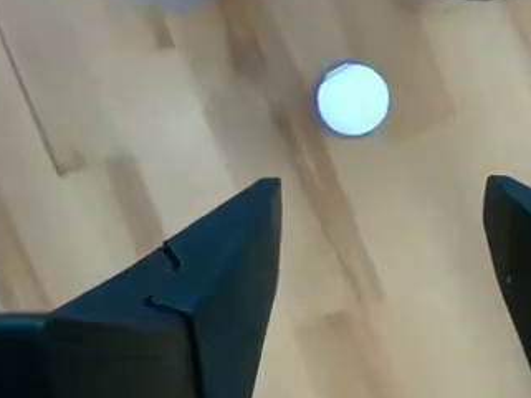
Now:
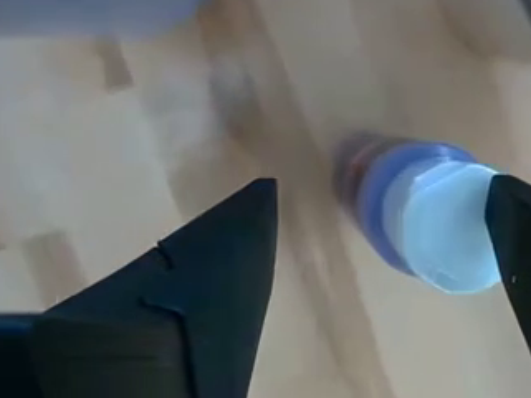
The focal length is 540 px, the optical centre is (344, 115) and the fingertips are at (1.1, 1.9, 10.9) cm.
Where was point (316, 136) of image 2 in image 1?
[303, 74]
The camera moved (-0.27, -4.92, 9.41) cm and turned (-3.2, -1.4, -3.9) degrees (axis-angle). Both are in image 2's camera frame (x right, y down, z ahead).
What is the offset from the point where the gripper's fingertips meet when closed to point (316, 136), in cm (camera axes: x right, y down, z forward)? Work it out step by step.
Match in image 1: (303, 74)
Lens distortion: small
Corrected for the turn = (303, 74) rotated by (3.2, 1.4, 3.9) degrees = (320, 41)
Shift in y = 41 - 136 = -95 px
Pixels from centre = 41 - 115 = -74 px
Depth = (focal length * move down - pixels from centre * move ahead) / shift = (540 * (-4.92) - (-74) * 9.41) / (-95) = (-2656.8 - (-696.34)) / (-95) = -1960.46 / (-95) = 20.6 cm
Right of the camera = (x - centre x) * depth / focal length = (316 - 344) * 20.6 / 540 = -1.1 cm
Down from the camera = (y - centre y) * depth / focal length = (136 - 115) * 20.6 / 540 = 0.8 cm
From the fingertips = (right, down, depth) - fingertips = (-1.1, 0.8, 20.6) - (1.1, 1.9, 10.9) = (-2.2, -1.1, 9.7) cm
Is that point where the fingertips would close? no
